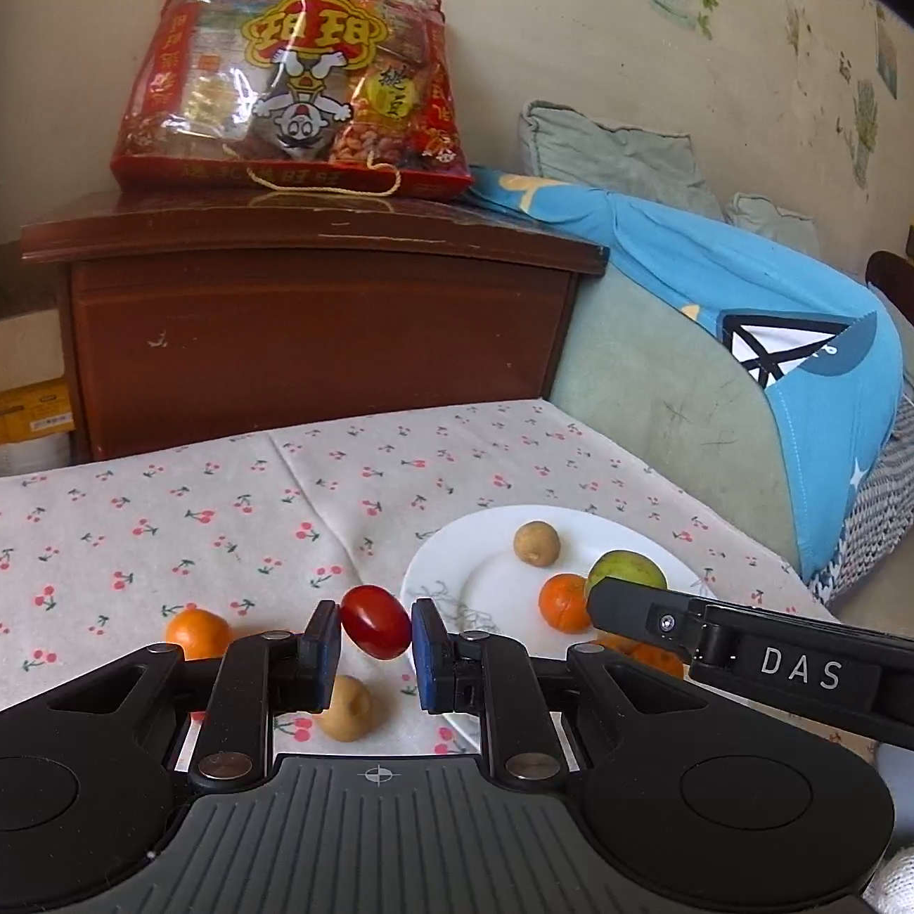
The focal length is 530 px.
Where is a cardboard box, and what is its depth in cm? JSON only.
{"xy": [6, 344], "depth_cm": 39.0}
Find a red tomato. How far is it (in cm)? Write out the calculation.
Pixel: (373, 616)
Opposite edges: (347, 592), (405, 650)
Size in pixels = √((405 - 347)² + (650 - 592)²) = 82 px
Real size ≈ 2.4 cm
Depth = focal length × real size / size in pixels = 530 × 2.4 / 82 = 15.5 cm
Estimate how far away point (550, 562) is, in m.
0.298
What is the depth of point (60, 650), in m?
0.211
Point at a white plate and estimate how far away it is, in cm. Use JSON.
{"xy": [467, 569], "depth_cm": 29.0}
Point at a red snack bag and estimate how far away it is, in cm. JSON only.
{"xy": [287, 93], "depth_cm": 41.7}
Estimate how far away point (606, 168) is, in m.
0.604
